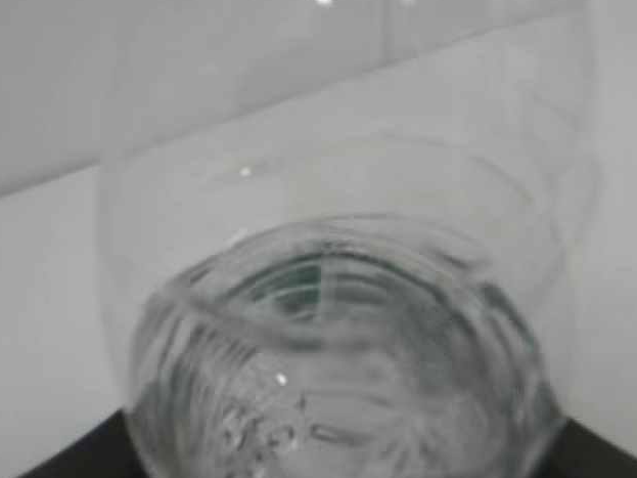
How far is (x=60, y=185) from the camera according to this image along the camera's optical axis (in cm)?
35.7

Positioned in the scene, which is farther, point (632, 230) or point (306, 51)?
point (306, 51)

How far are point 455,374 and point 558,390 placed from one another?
0.104 metres

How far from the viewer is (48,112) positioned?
359 millimetres

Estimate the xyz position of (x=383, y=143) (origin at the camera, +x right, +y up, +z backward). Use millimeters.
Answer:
(41, 59, -310)

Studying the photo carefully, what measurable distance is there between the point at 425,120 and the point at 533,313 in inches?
6.62

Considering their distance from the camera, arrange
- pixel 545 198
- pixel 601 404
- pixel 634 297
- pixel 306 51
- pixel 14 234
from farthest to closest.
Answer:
pixel 306 51 > pixel 14 234 > pixel 545 198 > pixel 634 297 > pixel 601 404

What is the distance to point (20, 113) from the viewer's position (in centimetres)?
35.0

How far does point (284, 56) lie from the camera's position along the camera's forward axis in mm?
383

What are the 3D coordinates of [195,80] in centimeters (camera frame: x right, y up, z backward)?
(-8.8, 11.4, -36.0)

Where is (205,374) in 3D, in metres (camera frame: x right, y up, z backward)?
(-0.023, -0.027, -0.102)

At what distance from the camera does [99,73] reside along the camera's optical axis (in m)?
0.361

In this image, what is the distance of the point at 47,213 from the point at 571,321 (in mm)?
310

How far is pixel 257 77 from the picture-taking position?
0.367 m

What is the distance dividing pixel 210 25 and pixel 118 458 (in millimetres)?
357

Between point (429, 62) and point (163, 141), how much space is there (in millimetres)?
219

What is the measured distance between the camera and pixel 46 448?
7.71 inches

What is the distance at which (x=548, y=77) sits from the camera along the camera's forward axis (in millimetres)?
379

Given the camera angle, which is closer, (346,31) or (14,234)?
(14,234)

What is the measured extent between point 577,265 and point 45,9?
1.134 ft

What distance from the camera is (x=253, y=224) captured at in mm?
251

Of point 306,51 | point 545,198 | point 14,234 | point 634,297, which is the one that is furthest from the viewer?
point 306,51

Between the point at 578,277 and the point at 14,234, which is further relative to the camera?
the point at 14,234
